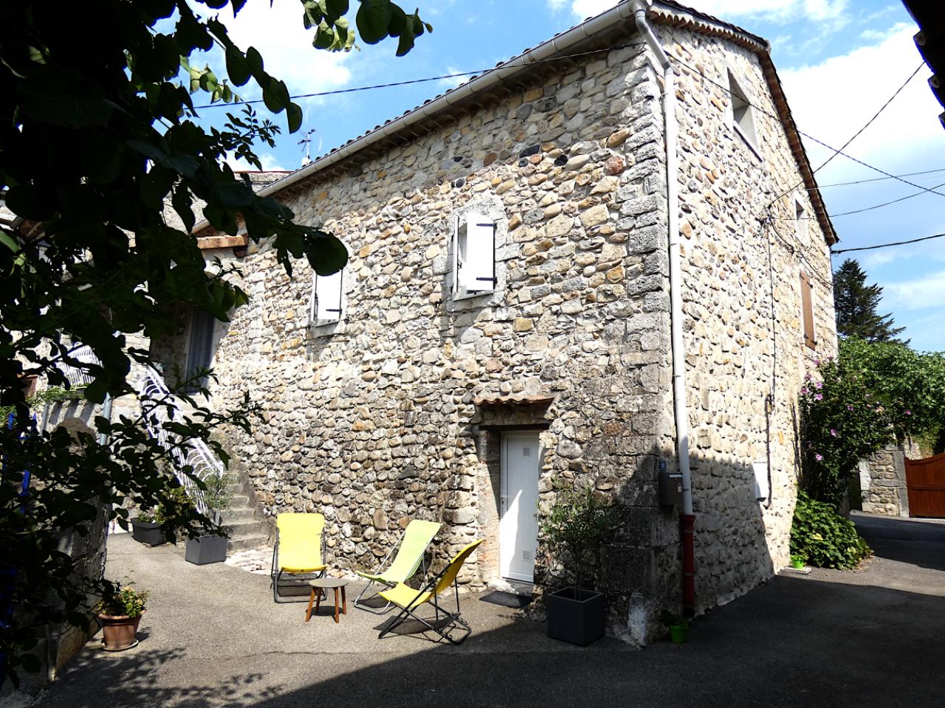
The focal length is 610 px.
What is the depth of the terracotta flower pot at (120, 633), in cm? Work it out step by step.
Opposite edges: (100, 617), (141, 617)
True size ≈ 29.2 cm
Apparent size = 141 - 100 = 41 px
Depth = focal length · true size / apparent size = 610 · 29.2 / 41 = 434.4 cm
